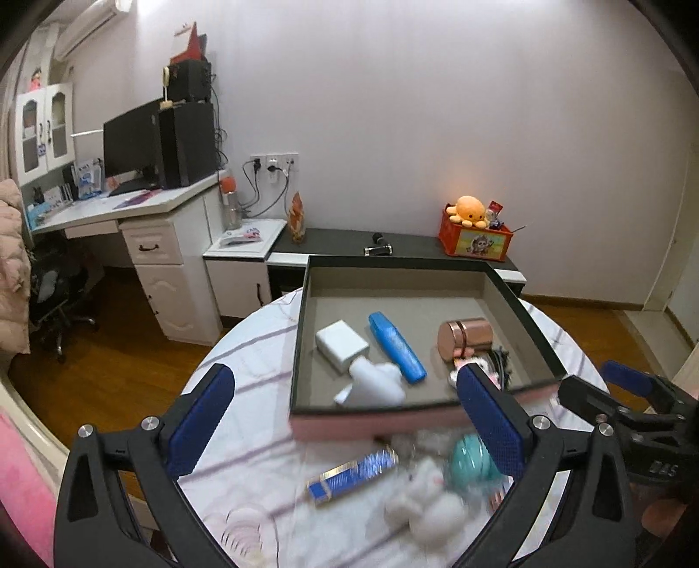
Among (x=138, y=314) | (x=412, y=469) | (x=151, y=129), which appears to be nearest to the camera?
(x=412, y=469)

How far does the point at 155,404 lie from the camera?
0.878m

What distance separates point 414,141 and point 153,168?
1.348m

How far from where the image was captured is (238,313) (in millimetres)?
1246

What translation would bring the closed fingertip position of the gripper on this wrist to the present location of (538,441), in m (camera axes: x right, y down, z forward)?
(0.057, 0.009, -0.078)

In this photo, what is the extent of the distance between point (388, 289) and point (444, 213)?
1.030 meters

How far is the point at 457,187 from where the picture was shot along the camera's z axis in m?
1.203

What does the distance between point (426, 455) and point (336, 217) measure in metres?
1.248

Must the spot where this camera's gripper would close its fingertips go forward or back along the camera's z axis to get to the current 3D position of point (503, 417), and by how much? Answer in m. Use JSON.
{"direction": "back", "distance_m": 0.063}

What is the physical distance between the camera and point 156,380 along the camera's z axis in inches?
38.54

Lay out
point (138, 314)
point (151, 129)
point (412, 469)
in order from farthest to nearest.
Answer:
point (138, 314) → point (151, 129) → point (412, 469)

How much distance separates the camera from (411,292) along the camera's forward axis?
39.4 cm

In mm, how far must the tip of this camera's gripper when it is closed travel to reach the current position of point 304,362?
157

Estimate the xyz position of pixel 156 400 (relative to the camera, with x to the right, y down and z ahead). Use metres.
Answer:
(-0.815, 0.493, 0.896)

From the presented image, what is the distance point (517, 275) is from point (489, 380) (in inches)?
49.41

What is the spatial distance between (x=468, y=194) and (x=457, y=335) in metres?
1.206

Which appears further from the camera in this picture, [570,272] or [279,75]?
[570,272]

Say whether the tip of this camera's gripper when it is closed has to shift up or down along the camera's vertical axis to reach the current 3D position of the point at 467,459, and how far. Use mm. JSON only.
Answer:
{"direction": "down", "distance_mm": 100}

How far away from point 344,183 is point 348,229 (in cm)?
24.3

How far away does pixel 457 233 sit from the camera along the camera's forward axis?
1.117m

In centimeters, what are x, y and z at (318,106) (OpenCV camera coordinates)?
(-11.2, -82.5, 102.6)

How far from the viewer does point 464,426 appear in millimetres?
211

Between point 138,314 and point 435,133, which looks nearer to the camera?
point 435,133

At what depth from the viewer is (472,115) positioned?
982 mm

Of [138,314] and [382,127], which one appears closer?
[382,127]

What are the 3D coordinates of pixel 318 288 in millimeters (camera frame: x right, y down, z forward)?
(-35, 1, 388)

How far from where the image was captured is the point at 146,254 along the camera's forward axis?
34.65 inches
